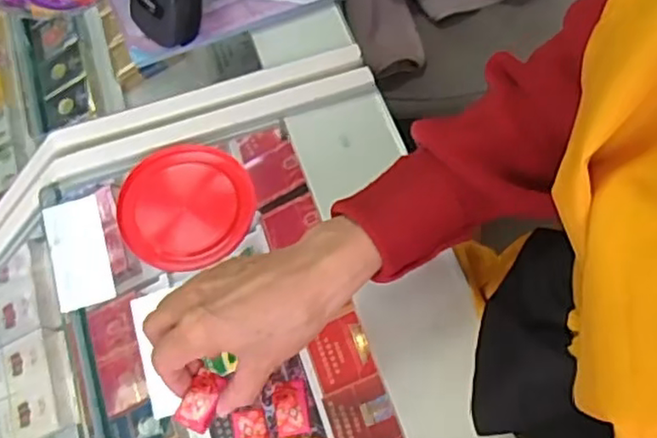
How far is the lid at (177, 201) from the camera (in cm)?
49.8
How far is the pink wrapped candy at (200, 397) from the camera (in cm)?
42.0
